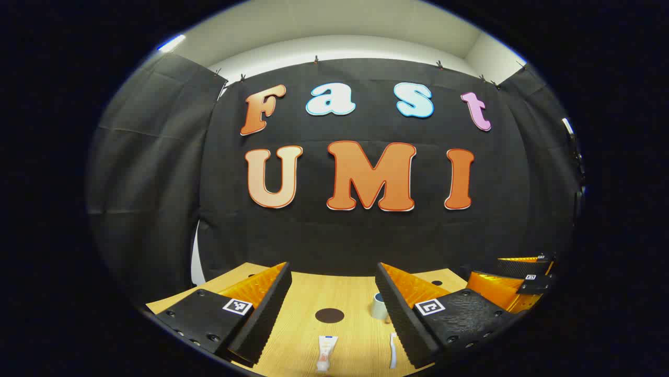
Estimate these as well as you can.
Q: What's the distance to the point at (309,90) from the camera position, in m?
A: 0.683 m or so.
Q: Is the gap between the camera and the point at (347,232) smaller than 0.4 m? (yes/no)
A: no
